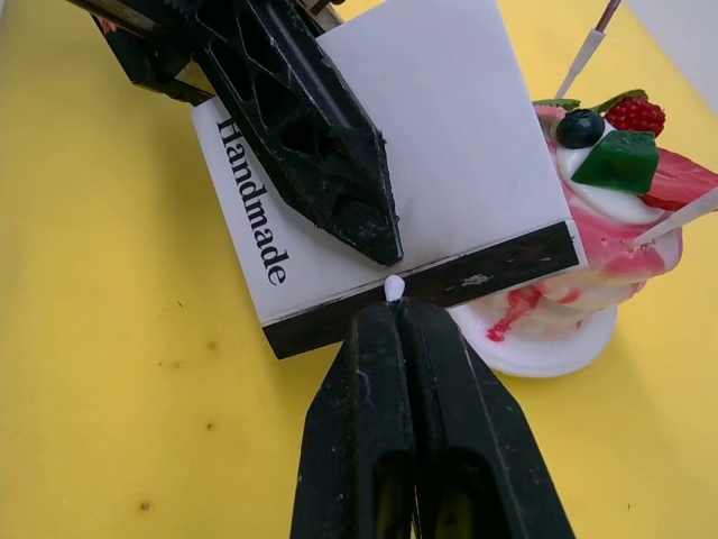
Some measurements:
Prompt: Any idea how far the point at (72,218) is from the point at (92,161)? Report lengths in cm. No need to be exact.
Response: Around 3 centimetres, point to point.

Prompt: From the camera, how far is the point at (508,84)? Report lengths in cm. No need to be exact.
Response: Depth: 10 centimetres.

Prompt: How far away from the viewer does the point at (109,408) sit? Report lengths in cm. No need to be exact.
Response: 14 centimetres from the camera.

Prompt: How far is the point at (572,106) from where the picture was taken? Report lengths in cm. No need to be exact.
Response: Approximately 16 centimetres.

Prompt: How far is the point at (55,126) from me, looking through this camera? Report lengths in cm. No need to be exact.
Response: I'd estimate 19 centimetres.

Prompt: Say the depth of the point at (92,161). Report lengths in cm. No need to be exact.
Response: Depth: 18 centimetres.

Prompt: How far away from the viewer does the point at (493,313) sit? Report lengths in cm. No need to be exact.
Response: That's 18 centimetres.

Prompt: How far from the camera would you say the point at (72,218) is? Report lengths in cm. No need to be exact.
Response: Depth: 17 centimetres.

